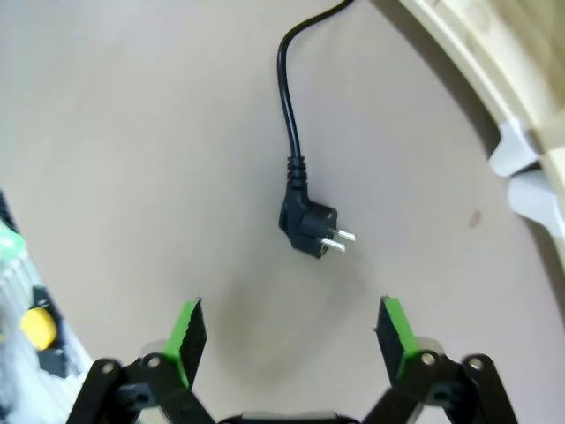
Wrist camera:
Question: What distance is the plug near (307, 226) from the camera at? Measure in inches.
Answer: Looking through the camera, the plug near (307, 226) is about 8.4 inches away.

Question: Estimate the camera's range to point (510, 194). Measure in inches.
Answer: Seen from the camera, point (510, 194) lies at a depth of 9.2 inches.

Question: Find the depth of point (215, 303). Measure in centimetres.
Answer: From where the picture was taken, point (215, 303) is about 24.4 centimetres away.

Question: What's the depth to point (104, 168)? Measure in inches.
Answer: Point (104, 168) has a depth from the camera of 9.6 inches.

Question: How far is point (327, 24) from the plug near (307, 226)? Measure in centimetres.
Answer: Taking depth into account, point (327, 24) and the plug near (307, 226) are 17.5 centimetres apart.

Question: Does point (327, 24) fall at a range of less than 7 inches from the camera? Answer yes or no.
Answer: No.

